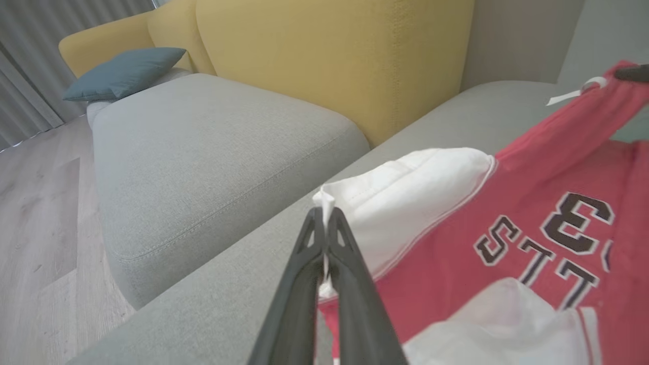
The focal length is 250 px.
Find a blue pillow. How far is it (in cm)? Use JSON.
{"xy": [121, 73], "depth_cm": 113.1}
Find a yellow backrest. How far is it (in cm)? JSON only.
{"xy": [329, 56], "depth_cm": 58.5}
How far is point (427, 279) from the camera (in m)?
0.202
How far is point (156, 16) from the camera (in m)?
1.572
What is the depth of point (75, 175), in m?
1.405
